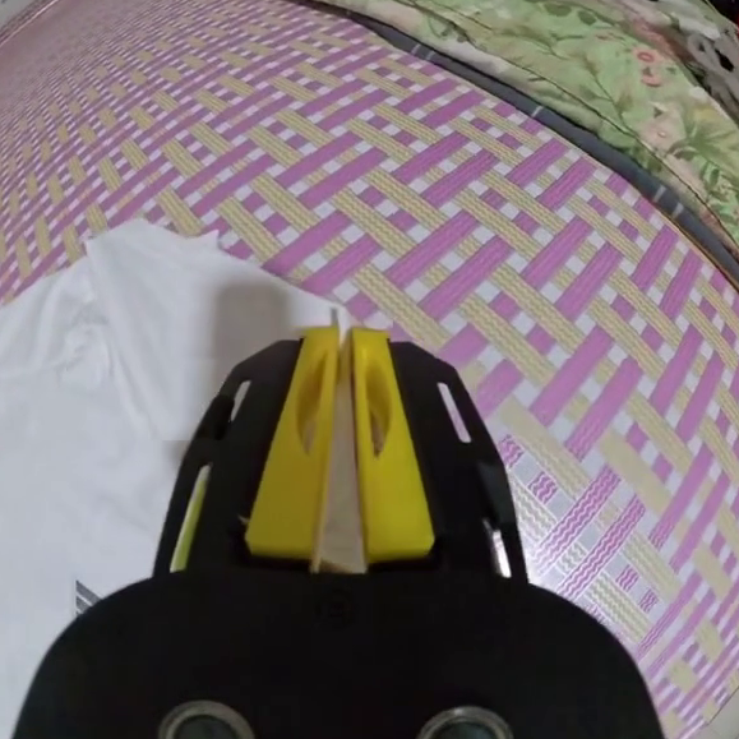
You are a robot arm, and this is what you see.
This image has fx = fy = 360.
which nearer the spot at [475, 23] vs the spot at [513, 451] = spot at [513, 451]
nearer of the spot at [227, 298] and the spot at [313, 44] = spot at [227, 298]
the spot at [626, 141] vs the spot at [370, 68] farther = spot at [370, 68]
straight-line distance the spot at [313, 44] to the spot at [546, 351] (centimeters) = 38.0
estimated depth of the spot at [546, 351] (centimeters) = 19.9
